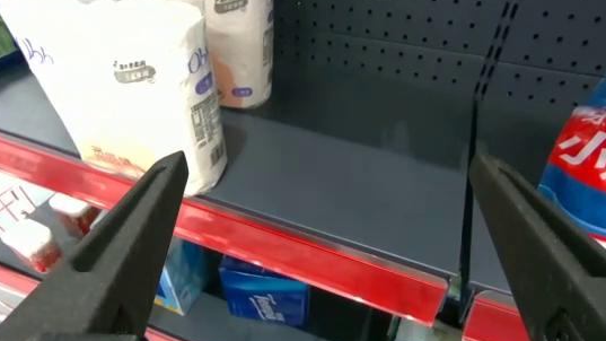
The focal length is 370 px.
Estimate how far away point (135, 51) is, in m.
0.249
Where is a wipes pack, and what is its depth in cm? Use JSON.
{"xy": [110, 34], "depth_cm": 24.7}
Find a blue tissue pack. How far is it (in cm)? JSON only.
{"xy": [268, 297], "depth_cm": 57.5}
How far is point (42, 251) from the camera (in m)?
0.705
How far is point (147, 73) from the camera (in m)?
0.258
